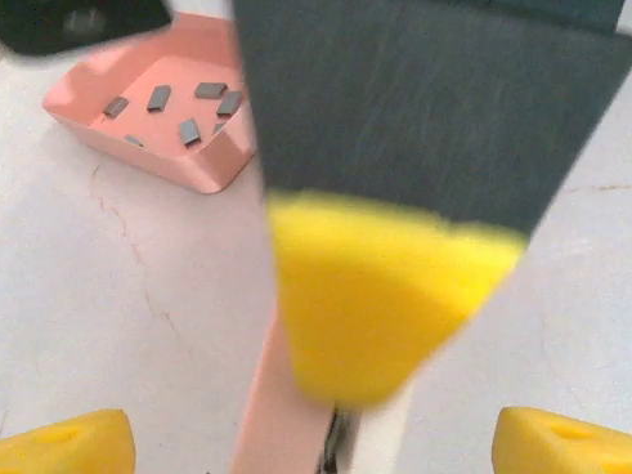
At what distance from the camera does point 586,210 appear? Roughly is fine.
27 centimeters
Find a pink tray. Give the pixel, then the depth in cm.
196,165, 32 centimeters
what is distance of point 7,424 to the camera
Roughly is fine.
28 centimeters
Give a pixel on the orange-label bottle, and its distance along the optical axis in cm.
not visible
